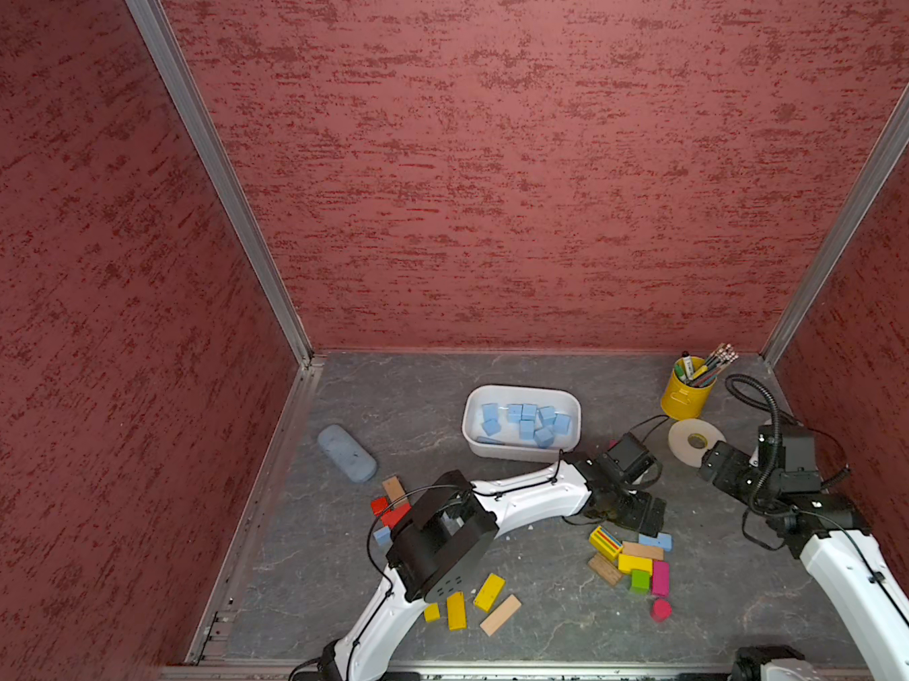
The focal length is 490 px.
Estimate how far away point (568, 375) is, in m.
1.197
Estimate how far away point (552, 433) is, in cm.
106.4
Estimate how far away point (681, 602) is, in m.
0.860
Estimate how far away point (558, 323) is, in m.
1.182
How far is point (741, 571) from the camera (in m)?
0.907
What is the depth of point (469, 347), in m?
1.251
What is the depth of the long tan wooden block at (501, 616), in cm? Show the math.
Actual span ≈ 8.2 cm
Endpoints: (483, 634), (519, 599)
Span in pixels = √((519 - 483)² + (634 - 599)²) = 50 px
Distance from the camera = focal length × actual span / span in pixels = 490 × 8.2 / 50 = 80.4 cm
